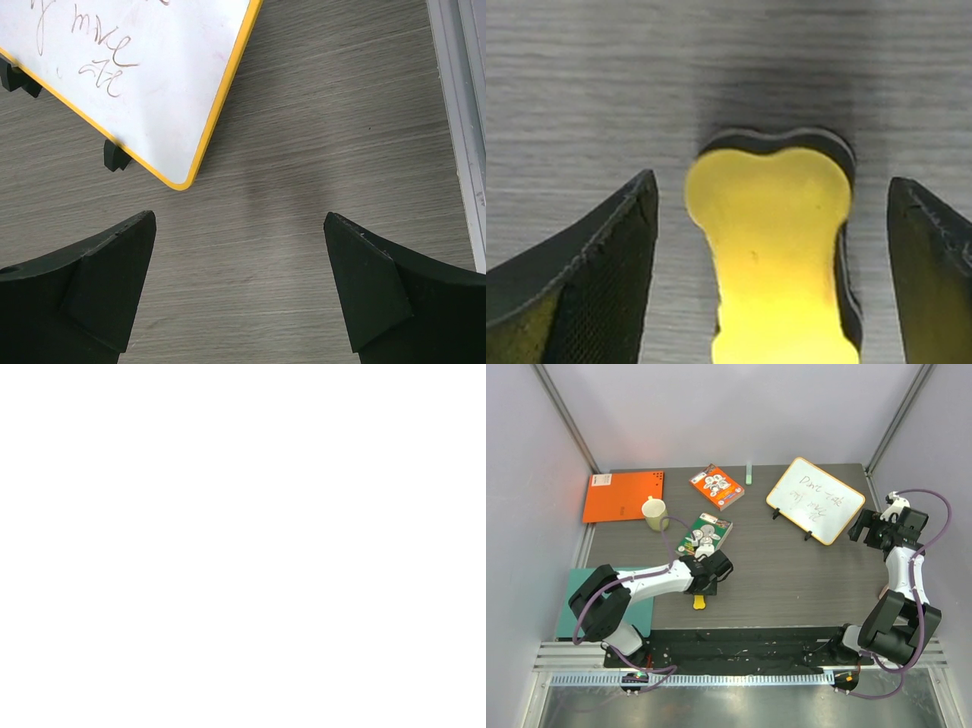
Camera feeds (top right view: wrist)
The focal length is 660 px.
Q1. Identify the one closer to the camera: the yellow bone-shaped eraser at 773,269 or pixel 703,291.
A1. The yellow bone-shaped eraser at 773,269 is closer to the camera.

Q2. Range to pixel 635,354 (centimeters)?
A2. About 13.7 centimeters.

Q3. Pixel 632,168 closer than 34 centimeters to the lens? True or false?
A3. true

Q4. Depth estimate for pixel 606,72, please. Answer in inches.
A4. 6.4 inches or so.

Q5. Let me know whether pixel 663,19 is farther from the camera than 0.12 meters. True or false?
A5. true

